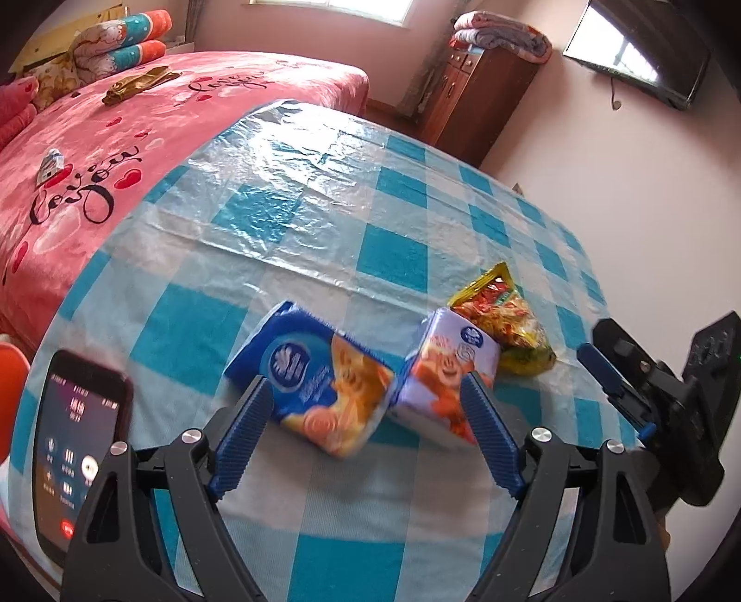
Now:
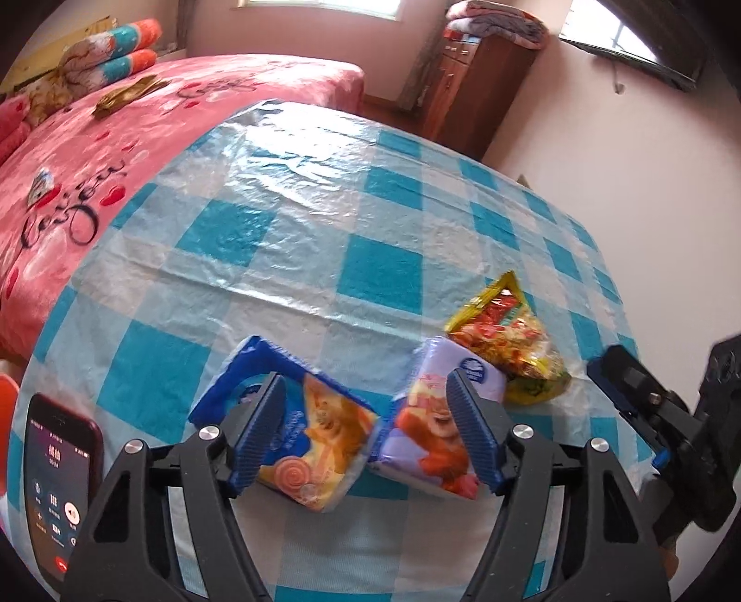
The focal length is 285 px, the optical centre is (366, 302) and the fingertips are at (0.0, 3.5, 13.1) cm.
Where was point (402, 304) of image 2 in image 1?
[411, 284]
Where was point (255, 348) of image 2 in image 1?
[288, 312]
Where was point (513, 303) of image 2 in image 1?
[505, 288]
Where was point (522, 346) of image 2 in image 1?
[513, 321]
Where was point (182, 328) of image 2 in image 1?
[220, 291]
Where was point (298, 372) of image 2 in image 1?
[327, 333]
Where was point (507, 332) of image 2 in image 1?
[500, 310]
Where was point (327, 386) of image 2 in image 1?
[351, 346]
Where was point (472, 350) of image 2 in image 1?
[471, 321]
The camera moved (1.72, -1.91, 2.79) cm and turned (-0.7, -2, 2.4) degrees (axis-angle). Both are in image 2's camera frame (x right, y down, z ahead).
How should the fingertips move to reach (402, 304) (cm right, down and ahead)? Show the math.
In image 1: (411, 284)
Lens distortion: small
With the camera's turn undone = (411, 284) rotated by (0.7, 2, -2.4) degrees = (420, 278)
Shift in y = 278 − 304 = -26 px
Pixels from centre = 278 − 302 = -24 px
Depth = (focal length × move down − pixels from centre × move ahead) ÷ shift = (285 × (-1.91) − (-24) × 2.79) ÷ (-26) = (-544.35 − (-66.96)) ÷ (-26) = -477.39 ÷ (-26) = 18.4 cm
Right of the camera = (x − centre x) × depth ÷ focal length = (402 − 366) × 18.4 ÷ 285 = 2.3 cm
Down from the camera = (y − centre y) × depth ÷ focal length = (304 − 302) × 18.4 ÷ 285 = 0.1 cm
From the fingertips = (right, down, depth) − fingertips = (2.3, 0.1, 18.4) − (0.0, 3.5, 13.1) = (2.3, -3.4, 5.3) cm
If I closed now, would that point be between the fingertips? no
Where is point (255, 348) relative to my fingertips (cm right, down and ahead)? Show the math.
In image 1: (288, 312)
Lens distortion: too large to triangulate
Depth by eye ≈ 12.4 cm
Right of the camera ≈ -5.1 cm
Down from the camera ≈ 2.1 cm
From the fingertips = (right, down, depth) − fingertips = (-5.1, 2.1, 12.4) − (0.0, 3.5, 13.1) = (-5.1, -1.4, -0.7) cm
If I closed now, would that point be between the fingertips? no
